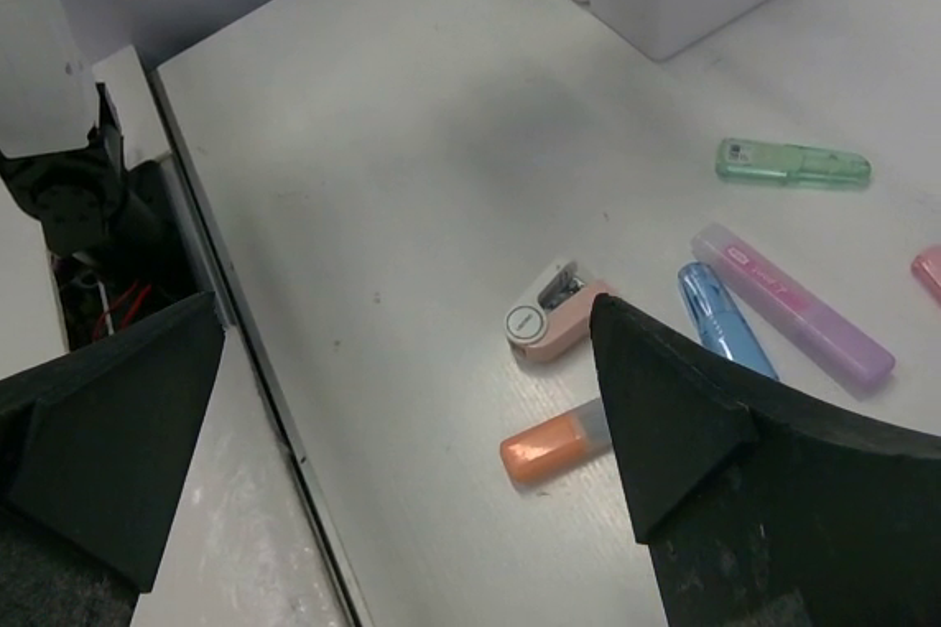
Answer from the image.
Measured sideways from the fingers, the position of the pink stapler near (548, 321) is 7 centimeters to the right.
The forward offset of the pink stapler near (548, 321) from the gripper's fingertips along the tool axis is 11 centimeters.
